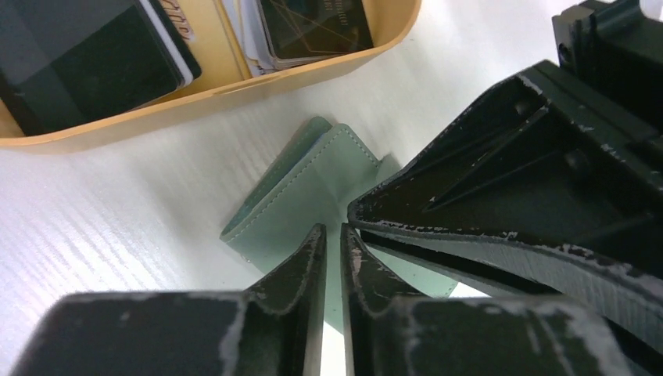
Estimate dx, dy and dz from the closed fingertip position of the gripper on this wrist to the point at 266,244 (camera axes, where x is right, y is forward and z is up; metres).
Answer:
(-0.030, 0.004, -0.006)

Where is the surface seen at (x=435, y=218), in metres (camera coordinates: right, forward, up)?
(0.031, 0.106, -0.009)

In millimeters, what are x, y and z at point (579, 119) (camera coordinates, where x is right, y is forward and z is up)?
(60, 83, 17)

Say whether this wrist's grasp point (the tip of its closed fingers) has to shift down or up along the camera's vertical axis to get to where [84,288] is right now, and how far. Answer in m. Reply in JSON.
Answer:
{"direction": "down", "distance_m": 0.021}

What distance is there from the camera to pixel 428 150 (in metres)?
0.12

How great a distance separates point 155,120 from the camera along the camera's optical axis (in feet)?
0.39

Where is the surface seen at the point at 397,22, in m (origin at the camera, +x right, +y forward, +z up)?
(0.028, 0.156, 0.077)

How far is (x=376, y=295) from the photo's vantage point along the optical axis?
74 millimetres

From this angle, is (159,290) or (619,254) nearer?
(619,254)

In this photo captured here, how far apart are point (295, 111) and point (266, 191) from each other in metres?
0.04

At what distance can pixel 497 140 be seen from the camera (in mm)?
117

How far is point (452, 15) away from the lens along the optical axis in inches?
8.36

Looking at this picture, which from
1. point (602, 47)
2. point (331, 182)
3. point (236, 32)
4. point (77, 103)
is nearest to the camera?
point (602, 47)

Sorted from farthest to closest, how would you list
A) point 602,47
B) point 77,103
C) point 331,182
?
point 331,182, point 77,103, point 602,47

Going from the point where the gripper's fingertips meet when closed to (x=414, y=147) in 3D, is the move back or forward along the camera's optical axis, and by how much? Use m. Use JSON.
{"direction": "forward", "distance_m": 0.051}

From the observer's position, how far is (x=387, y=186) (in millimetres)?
133

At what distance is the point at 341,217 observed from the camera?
0.17 m

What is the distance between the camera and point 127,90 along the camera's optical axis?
0.402 ft

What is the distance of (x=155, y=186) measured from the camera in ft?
0.47

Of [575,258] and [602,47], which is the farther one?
[602,47]

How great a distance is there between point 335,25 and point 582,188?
0.385 feet

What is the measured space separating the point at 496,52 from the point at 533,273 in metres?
0.20

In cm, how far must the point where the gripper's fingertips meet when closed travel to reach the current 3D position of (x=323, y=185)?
2.4

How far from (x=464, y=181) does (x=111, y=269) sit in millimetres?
139

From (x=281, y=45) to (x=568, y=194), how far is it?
0.11 meters

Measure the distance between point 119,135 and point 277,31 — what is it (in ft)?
0.24
